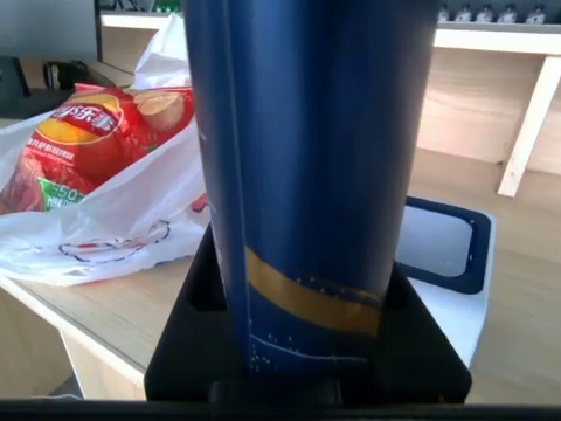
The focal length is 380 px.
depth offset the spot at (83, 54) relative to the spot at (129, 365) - 0.425 m.
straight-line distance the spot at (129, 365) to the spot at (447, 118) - 0.493 m.
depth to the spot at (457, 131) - 0.536 m.
